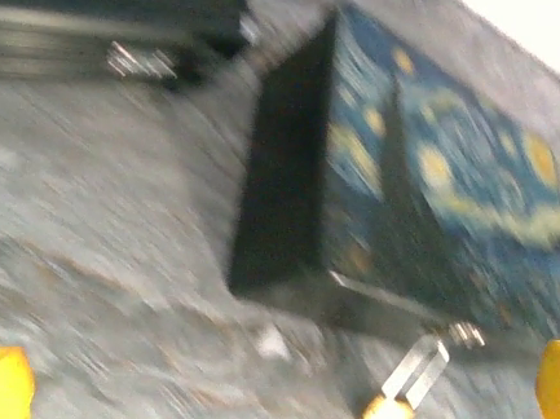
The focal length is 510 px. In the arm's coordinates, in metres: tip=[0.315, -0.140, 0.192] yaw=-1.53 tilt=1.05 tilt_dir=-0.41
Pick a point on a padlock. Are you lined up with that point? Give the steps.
Padlock: at (387, 417)
Going straight down, the gripper lands at: (38, 402)
Gap right in the picture ≈ 0.200 m
Gap up in the picture ≈ -0.004 m
Picture right, in the arm's axes = (cos(yaw), sin(yaw)) = (cos(-1.53), sin(-1.53)) = (0.041, -0.999)
Picture up, in the arm's axes = (-sin(yaw), cos(yaw)) = (0.999, 0.041)
Move = gap right × picture right + gap up × picture up = 0.200 × (0.041, -0.999) + (-0.004) × (0.999, 0.041) = (0.004, -0.200) m
Goal = tip + move = (0.315, -0.140) + (0.004, -0.200) = (0.319, -0.340) m
Distance to move = √(0.004² + (-0.200)²) = 0.200 m
Lined up (within 0.02 m)? 0.200 ≥ 0.02, so no
